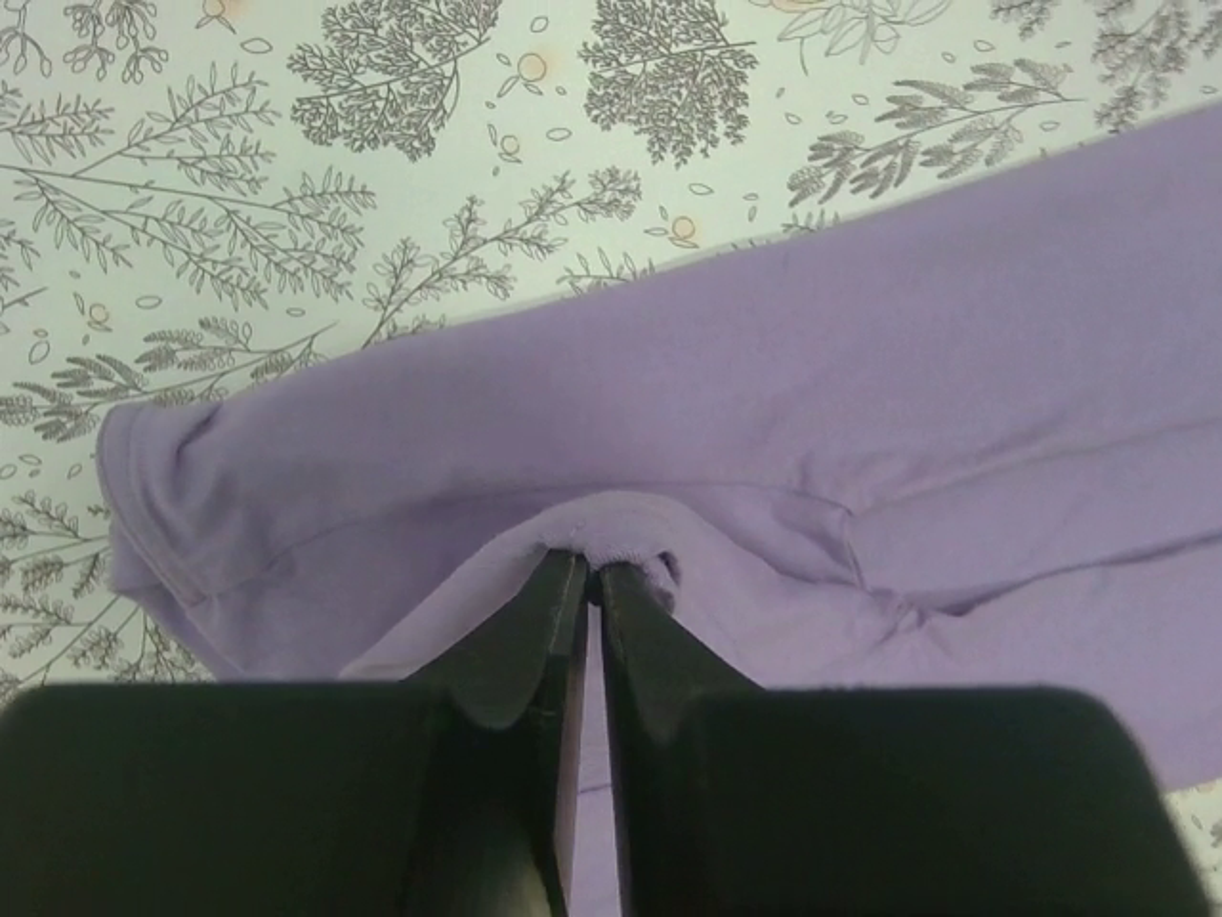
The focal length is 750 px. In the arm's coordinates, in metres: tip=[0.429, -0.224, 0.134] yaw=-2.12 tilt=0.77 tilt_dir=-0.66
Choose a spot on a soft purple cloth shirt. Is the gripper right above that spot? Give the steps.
Soft purple cloth shirt: pixel (913, 438)
Going straight down, the gripper lands at: (557, 482)
Error right in the picture ≈ 0.127 m
Error up in the picture ≈ 0.016 m
Picture right, in the arm's axes = (cos(yaw), sin(yaw)) = (cos(-2.12), sin(-2.12)) = (-0.522, -0.853)
Picture up, in the arm's axes = (-sin(yaw), cos(yaw)) = (0.853, -0.522)
Move = error right × picture right + error up × picture up = 0.127 × (-0.522, -0.853) + 0.016 × (0.853, -0.522) = (-0.053, -0.117) m
Goal = tip + move = (0.429, -0.224) + (-0.053, -0.117) = (0.376, -0.341) m
Length of the move = √((-0.053)² + (-0.117)²) = 0.128 m
Lined up (within 0.02 m)? 0.128 ≥ 0.02, so no
